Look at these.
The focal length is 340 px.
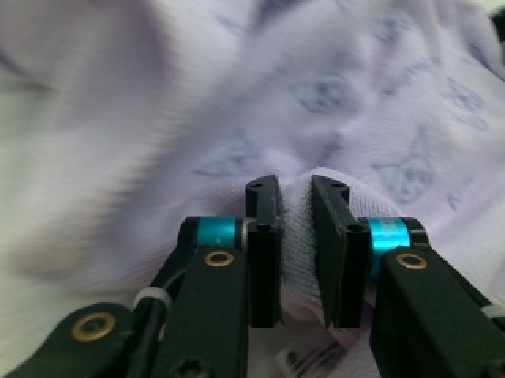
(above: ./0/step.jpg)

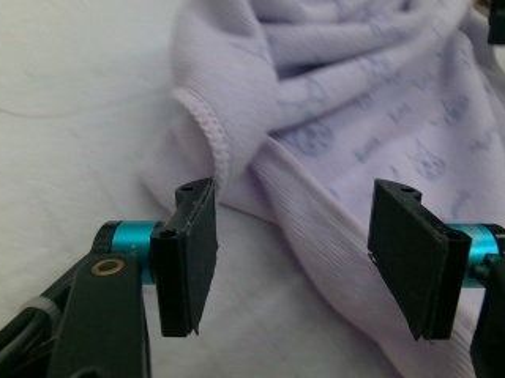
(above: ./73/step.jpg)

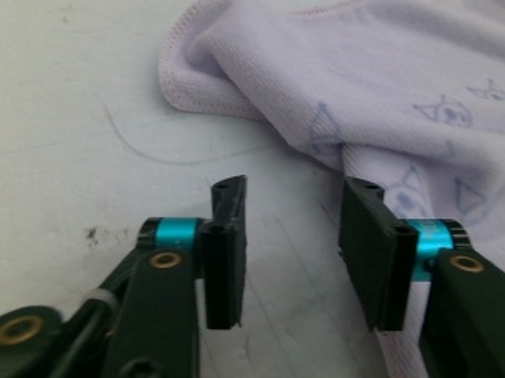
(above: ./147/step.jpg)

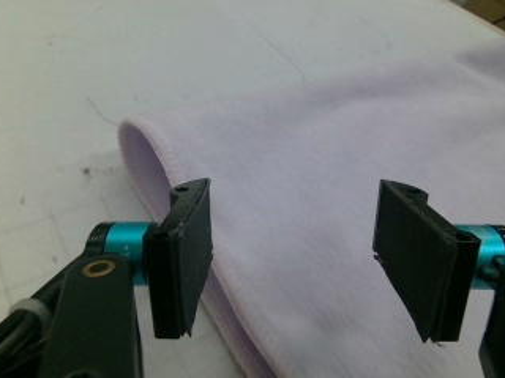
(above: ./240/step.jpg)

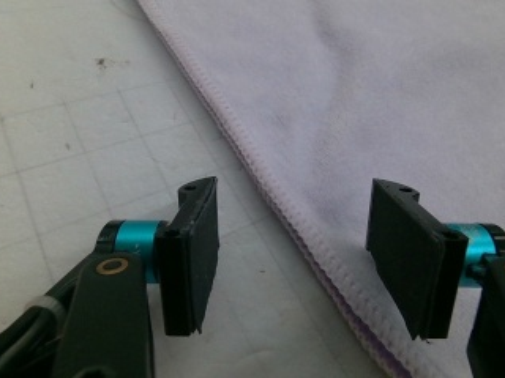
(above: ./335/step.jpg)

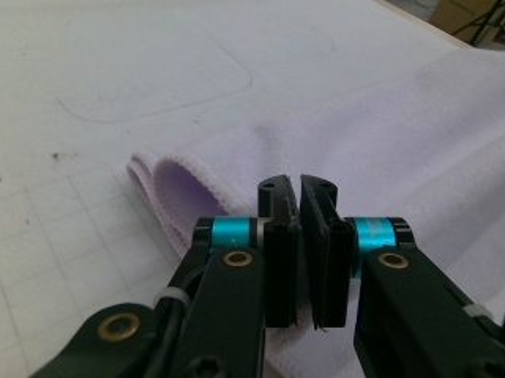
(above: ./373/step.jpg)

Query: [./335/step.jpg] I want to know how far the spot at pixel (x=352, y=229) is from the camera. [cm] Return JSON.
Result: {"value_cm": 10.3}
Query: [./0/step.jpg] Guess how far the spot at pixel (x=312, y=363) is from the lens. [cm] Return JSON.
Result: {"value_cm": 8.7}
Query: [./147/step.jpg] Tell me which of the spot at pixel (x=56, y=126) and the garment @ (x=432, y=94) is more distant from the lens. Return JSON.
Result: {"value": "garment @ (x=432, y=94)"}
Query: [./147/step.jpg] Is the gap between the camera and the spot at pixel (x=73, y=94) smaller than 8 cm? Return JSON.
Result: {"value": false}
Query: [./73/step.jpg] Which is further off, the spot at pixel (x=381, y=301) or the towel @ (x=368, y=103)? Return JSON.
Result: {"value": "towel @ (x=368, y=103)"}
